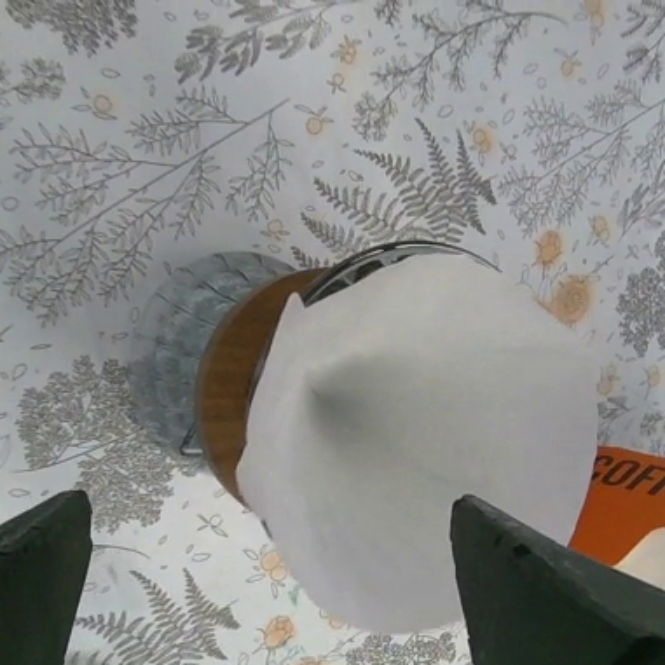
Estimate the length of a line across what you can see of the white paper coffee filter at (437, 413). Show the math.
True span ~ 9.7 cm
Endpoints: (272, 535), (559, 323)
Span in the image = sqrt((559 - 272)**2 + (535 - 323)**2) = 357 px
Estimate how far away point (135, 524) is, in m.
0.345
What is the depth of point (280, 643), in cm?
39.0
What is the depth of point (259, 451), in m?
0.169
